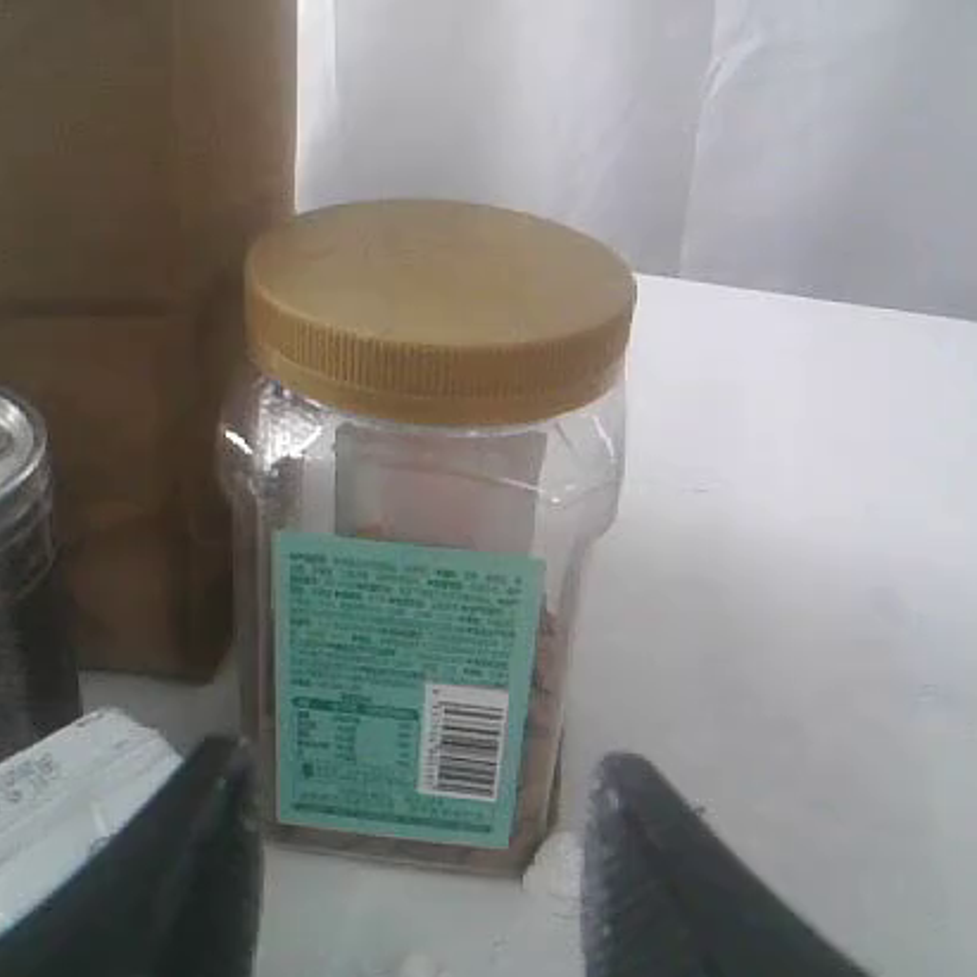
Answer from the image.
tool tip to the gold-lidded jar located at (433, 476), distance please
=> Around 0.143 m
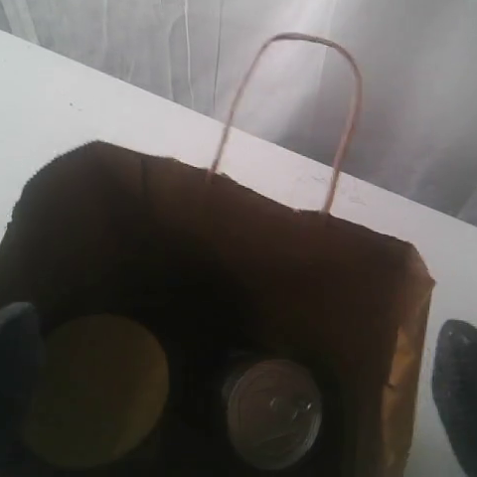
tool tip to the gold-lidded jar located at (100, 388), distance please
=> Around 0.192 m
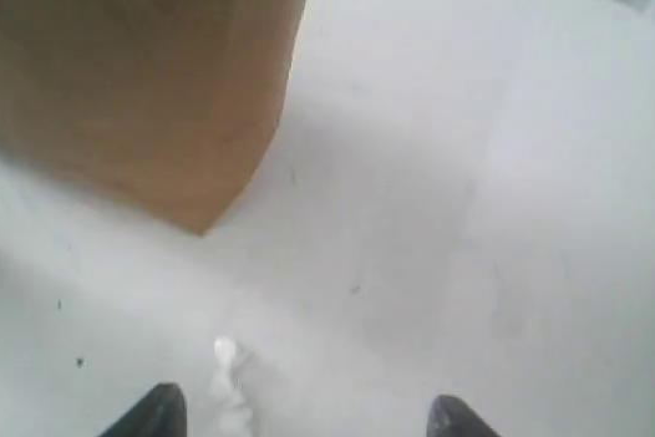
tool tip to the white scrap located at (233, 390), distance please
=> Around 0.300 m
